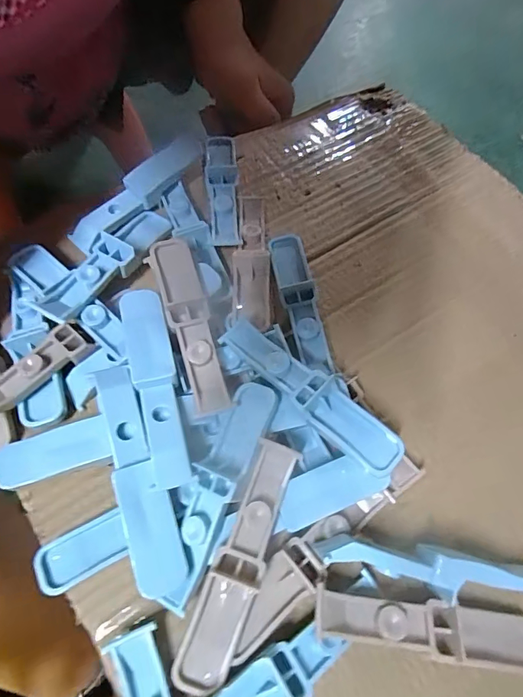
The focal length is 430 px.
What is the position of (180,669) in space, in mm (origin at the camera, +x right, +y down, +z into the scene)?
(-32, 125, 166)

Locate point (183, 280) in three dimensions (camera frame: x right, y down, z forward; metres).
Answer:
(-0.042, -0.036, 0.226)

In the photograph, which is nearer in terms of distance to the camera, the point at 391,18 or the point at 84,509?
the point at 84,509

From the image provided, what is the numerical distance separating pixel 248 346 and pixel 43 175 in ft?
2.102

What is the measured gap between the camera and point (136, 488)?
179mm

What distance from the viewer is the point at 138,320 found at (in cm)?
21.1

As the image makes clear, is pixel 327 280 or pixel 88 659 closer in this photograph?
pixel 327 280

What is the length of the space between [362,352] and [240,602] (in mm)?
137

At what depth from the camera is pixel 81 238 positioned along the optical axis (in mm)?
257

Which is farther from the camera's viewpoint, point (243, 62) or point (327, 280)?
point (243, 62)

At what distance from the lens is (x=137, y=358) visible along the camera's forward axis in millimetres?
200

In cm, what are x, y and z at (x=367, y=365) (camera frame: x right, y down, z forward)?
(5.9, 1.0, 23.5)

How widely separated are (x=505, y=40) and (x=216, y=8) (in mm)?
1815

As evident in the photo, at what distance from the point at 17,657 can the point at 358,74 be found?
2.283 metres

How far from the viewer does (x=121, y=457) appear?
0.186 metres

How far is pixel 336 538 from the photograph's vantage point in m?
0.189

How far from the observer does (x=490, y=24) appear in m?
1.644

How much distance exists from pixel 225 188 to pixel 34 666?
12.99 inches

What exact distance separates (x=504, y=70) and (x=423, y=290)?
178.9cm

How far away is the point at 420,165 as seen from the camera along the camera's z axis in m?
0.305

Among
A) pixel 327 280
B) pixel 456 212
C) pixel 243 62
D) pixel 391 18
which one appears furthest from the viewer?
pixel 391 18

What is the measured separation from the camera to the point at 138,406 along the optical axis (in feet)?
0.639

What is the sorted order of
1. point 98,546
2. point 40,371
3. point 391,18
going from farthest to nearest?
point 391,18 → point 40,371 → point 98,546
